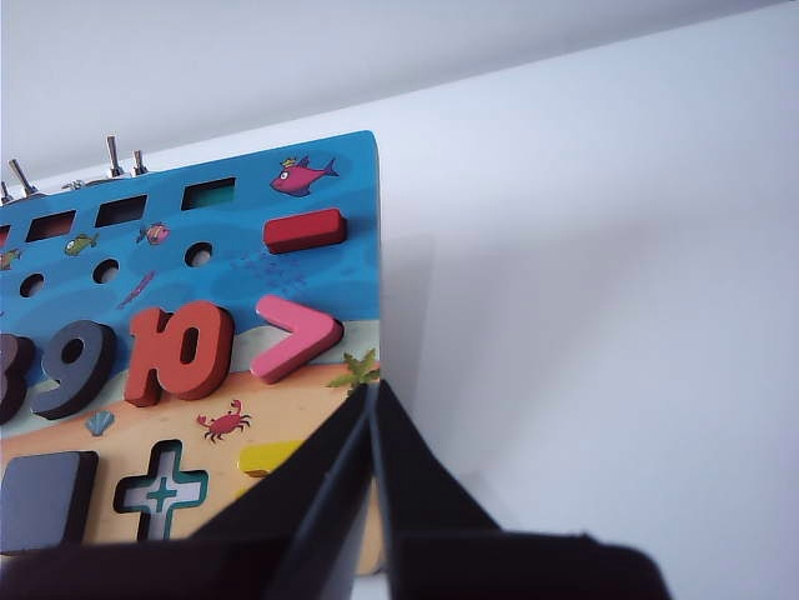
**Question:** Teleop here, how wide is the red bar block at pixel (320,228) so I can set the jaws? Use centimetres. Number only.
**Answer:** 1.4

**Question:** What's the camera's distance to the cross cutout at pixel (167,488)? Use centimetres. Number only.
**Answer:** 19.9

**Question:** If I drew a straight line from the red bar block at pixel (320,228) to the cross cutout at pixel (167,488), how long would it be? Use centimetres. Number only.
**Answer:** 10.8

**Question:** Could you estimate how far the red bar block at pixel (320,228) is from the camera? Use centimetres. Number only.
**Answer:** 22.2

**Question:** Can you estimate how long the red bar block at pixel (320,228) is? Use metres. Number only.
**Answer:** 0.033

